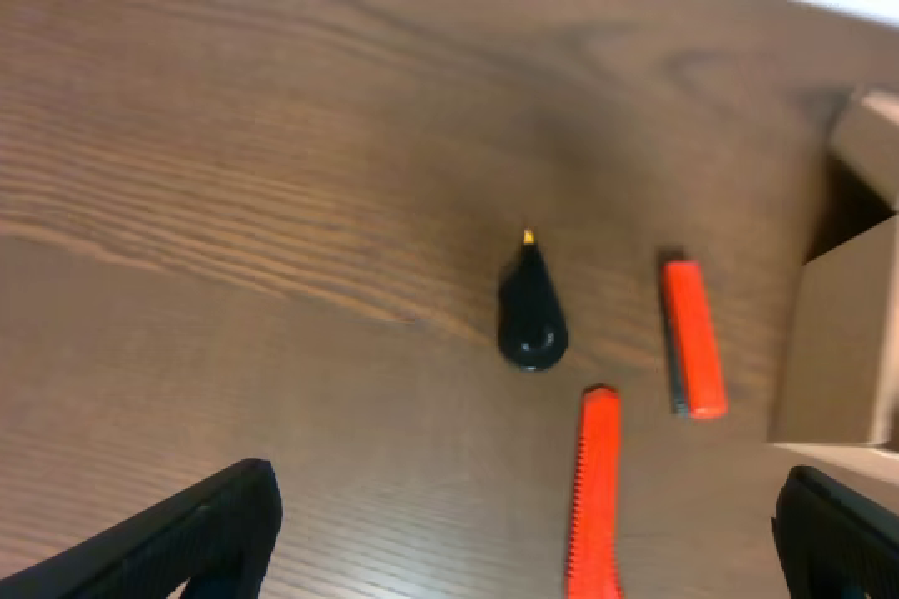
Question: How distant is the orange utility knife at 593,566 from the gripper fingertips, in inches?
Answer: ~10.4 inches

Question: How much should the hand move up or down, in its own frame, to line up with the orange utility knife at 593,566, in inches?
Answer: down by 8.4 inches

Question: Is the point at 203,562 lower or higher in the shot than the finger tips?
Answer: lower

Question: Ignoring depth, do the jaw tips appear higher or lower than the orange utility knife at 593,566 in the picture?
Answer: higher

